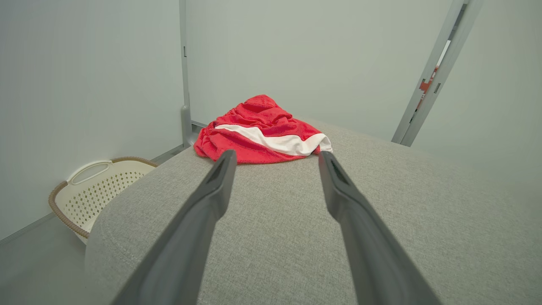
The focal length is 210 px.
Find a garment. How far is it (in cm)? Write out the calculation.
Position in the image: (269, 138)
Opposite edges: (197, 139), (306, 123)
Size in the image = sqrt((306 - 197)^2 + (139 - 123)^2) = 110 px
Actual size ≈ 20.6 cm
Depth = focal length * actual size / size in the image = 210 * 20.6 / 110 = 39.3 cm
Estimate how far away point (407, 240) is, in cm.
23.8
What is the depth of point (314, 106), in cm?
84.7
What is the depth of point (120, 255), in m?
0.207
